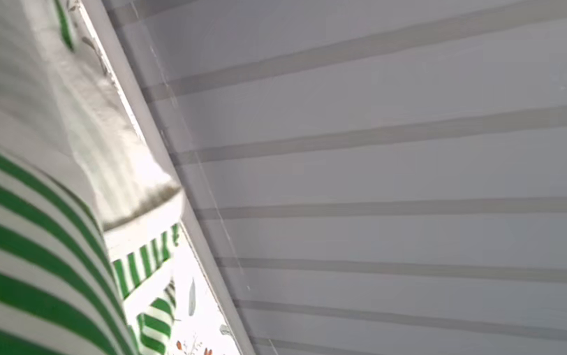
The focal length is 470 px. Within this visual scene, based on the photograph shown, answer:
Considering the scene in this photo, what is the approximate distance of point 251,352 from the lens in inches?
19.27

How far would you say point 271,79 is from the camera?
32.8 centimetres

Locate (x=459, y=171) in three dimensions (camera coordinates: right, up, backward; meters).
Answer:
(0.102, 0.001, -0.338)

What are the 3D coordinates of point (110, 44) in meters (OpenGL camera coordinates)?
(-0.115, 0.084, -0.307)

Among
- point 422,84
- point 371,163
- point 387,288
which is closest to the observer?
point 422,84

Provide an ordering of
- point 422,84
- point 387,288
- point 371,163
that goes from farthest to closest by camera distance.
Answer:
point 387,288, point 371,163, point 422,84

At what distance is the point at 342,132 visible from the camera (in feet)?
1.112

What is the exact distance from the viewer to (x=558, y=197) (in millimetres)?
334

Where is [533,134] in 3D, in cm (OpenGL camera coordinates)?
(13.0, 1.9, -31.4)

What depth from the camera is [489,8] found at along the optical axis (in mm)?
281

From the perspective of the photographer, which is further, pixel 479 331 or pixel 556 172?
pixel 479 331

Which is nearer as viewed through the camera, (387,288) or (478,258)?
(478,258)

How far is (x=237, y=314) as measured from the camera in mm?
467

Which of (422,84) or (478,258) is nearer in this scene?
(422,84)

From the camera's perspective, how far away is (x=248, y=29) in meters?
0.311

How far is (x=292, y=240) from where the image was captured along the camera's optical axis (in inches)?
16.09

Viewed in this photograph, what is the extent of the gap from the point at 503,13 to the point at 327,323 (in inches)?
10.96

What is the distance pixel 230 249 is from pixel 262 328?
0.110 m

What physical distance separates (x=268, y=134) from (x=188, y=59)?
7.5 centimetres

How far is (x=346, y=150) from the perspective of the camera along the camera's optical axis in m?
0.346

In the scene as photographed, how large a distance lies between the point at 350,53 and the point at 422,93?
0.046 m

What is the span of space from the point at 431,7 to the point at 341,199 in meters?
0.134
